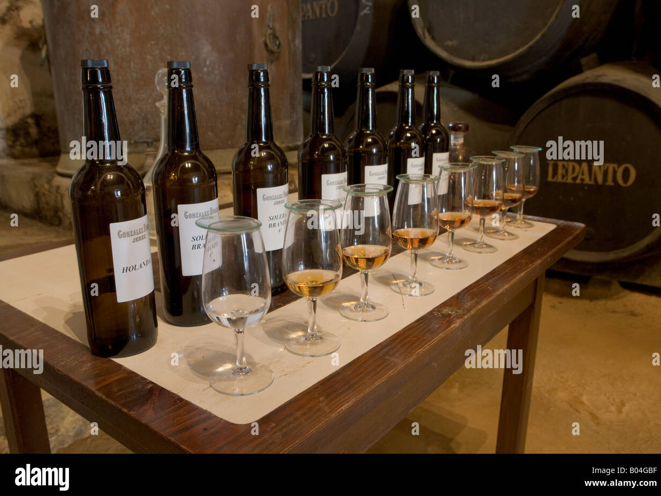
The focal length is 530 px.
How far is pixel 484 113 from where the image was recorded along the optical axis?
8.85 ft

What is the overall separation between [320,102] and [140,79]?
1451 mm

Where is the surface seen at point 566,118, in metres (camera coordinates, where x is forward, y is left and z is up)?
(2.35, -1.06, 0.58)

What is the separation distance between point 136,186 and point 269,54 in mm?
1937

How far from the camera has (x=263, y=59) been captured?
97.0 inches

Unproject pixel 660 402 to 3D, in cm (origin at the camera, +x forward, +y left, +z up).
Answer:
(194, -122, -57)

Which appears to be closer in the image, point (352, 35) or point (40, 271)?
point (40, 271)

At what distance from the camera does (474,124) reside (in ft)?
8.86

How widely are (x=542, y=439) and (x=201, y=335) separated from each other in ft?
4.64

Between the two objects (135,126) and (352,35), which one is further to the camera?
(352,35)

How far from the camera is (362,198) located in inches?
33.9

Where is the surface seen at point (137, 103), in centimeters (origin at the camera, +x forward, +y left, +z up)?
(220, 80, 60)

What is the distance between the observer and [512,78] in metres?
2.49

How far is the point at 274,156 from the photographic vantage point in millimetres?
920

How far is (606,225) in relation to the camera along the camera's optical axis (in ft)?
7.73

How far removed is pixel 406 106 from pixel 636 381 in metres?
1.54

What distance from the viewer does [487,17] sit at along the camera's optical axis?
2.38 meters

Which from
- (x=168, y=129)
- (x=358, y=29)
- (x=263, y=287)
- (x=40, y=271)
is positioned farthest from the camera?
(x=358, y=29)

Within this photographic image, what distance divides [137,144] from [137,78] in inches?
10.7

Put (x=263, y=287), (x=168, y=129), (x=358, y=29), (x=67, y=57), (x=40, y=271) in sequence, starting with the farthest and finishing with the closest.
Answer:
(x=358, y=29) > (x=67, y=57) > (x=40, y=271) > (x=168, y=129) > (x=263, y=287)

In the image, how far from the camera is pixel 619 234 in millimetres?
2334

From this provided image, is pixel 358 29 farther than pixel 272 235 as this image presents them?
Yes

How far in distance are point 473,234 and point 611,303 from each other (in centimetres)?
163
